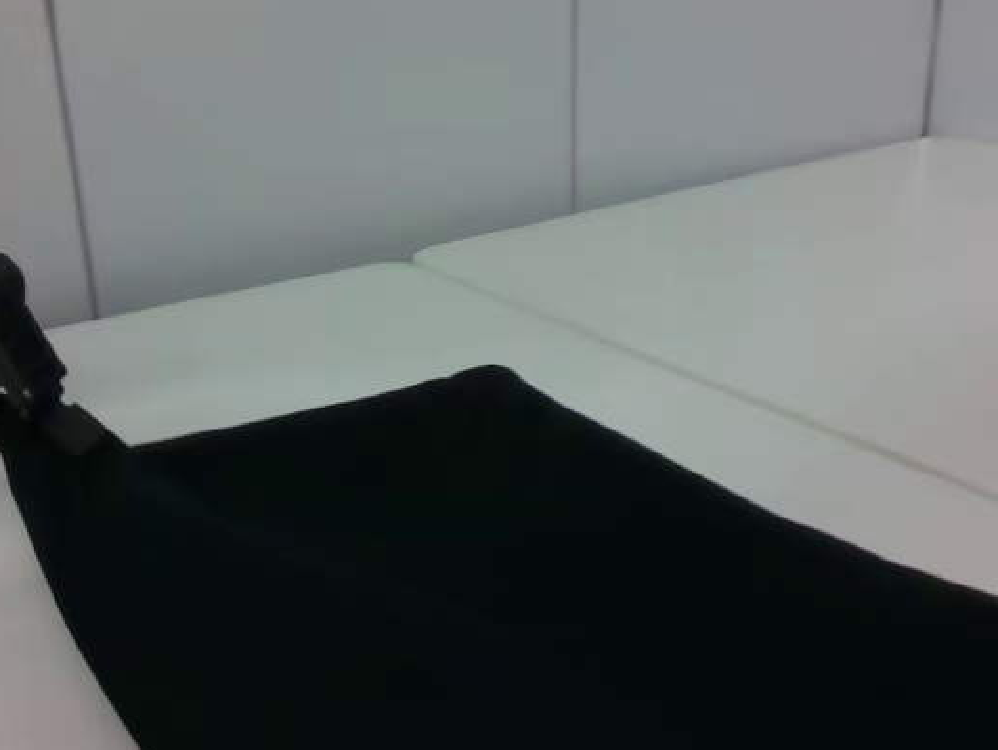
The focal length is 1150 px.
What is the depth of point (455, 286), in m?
0.770
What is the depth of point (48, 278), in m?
0.792
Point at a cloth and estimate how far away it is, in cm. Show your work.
Pixel: (444, 569)
Edges: (43, 565), (890, 562)
Size in pixels = √((890 - 43)² + (565 - 562)²) = 847 px
Real size ≈ 30.9 cm
Depth = focal length × real size / size in pixels = 1150 × 30.9 / 847 = 42.0 cm
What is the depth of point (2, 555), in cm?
46.4
